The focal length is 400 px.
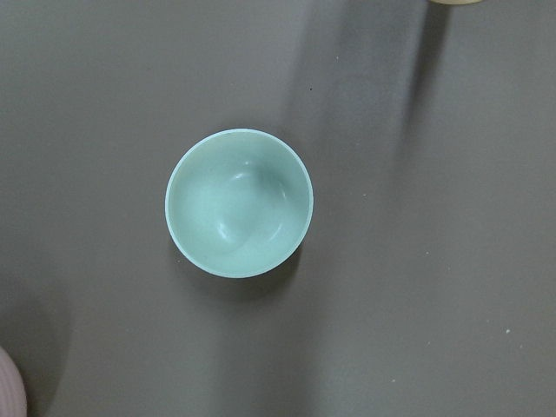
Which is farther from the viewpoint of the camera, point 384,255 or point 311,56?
point 311,56

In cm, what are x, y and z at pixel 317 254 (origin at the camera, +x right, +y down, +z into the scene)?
(3.9, 4.7, 40.3)

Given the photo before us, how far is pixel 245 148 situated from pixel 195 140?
0.071m

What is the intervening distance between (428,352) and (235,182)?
250 mm

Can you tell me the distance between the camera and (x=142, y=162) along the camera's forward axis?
1.426ft

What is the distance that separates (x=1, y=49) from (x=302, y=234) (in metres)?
0.424

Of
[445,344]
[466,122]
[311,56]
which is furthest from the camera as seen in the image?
[311,56]

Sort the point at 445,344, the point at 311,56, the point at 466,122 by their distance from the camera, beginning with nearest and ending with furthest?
the point at 445,344 → the point at 466,122 → the point at 311,56

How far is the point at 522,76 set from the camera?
0.404 meters

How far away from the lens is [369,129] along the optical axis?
1.357ft

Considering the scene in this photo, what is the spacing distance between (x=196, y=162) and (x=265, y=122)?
90mm

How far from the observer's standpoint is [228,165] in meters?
0.409

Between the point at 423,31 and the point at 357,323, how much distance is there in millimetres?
308

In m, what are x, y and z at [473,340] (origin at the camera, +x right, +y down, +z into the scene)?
(0.182, 0.125, 0.377)

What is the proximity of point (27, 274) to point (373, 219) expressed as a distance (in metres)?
0.372

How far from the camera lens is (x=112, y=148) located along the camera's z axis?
440 mm

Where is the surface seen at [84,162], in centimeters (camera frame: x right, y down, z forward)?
(-21.4, -5.0, 44.1)

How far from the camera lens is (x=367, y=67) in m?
0.422

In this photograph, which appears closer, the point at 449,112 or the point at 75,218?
the point at 449,112

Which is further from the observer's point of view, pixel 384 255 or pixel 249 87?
pixel 249 87

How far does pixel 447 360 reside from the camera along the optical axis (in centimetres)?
37.7

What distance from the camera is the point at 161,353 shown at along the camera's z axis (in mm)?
406

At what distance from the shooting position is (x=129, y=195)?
1.415 ft
